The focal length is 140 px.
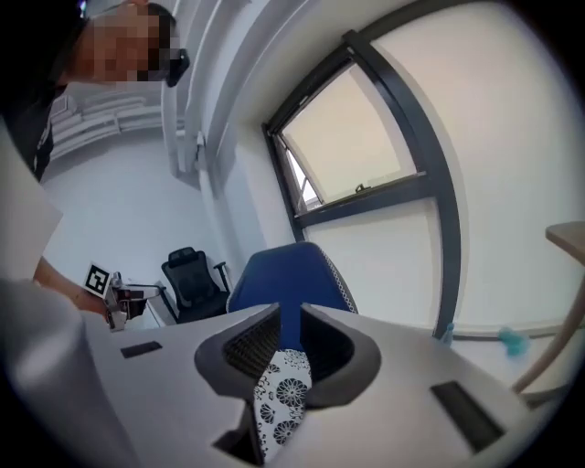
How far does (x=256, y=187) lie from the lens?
90.7 centimetres

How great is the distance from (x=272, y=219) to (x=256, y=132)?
2.391 ft

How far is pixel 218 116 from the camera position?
859 mm

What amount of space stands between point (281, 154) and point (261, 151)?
0.519 ft

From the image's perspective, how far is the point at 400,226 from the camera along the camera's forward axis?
1.806ft

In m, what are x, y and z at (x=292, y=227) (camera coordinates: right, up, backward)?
(-0.005, 0.043, -1.028)

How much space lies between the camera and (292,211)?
1.019m

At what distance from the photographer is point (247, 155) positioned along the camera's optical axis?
0.887 metres

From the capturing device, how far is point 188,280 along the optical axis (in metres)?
1.138

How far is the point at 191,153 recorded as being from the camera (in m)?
1.080

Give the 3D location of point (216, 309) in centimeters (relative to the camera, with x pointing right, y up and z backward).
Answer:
(-57.4, -56.8, -86.9)

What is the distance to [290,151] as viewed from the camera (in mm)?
1037

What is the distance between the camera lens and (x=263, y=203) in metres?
0.927

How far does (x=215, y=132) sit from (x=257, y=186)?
772 mm

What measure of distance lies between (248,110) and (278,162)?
44.5 centimetres

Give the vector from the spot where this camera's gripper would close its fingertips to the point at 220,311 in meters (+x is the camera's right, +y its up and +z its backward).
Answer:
(-0.541, -0.536, -0.781)

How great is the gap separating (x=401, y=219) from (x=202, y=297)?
167.0 cm

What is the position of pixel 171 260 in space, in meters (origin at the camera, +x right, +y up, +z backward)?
(-1.216, -0.271, -1.098)

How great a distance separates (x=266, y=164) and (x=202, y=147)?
83.5cm
